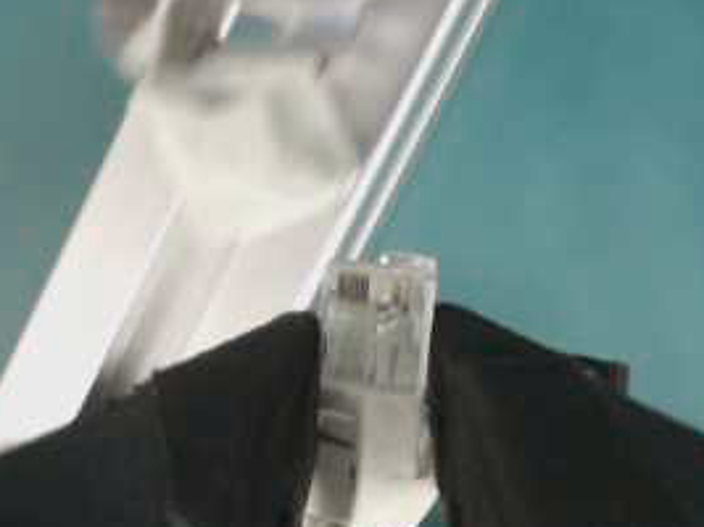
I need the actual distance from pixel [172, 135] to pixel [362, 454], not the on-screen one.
The distance is about 5.1 cm.
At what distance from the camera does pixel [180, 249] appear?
Roughly 20.0 cm.
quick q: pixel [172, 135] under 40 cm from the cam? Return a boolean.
true
